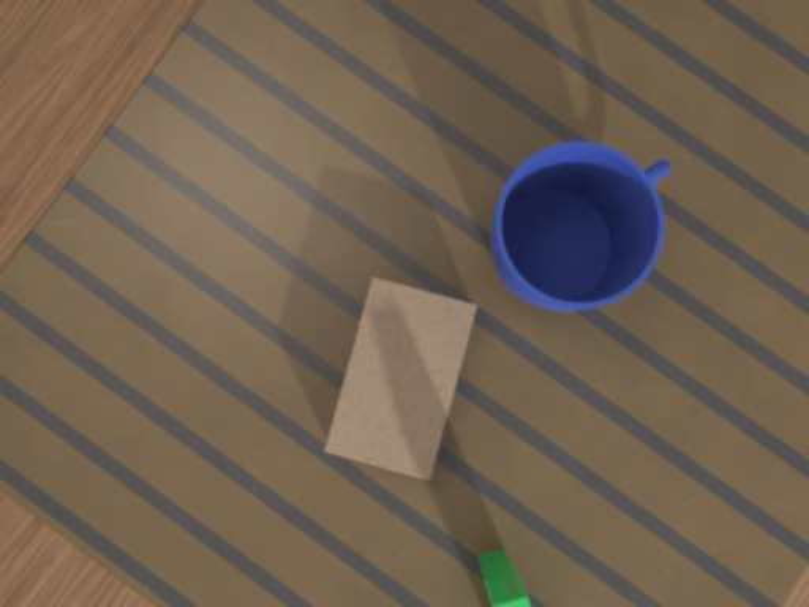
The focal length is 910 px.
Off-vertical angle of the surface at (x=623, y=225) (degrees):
5
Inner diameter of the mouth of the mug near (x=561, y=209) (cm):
8.9
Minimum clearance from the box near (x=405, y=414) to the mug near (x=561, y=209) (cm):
2.3
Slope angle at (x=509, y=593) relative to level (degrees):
89
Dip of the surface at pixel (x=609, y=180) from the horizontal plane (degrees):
87
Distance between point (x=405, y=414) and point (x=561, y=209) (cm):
17.7
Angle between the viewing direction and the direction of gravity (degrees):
4
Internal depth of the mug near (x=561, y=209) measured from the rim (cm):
9.8
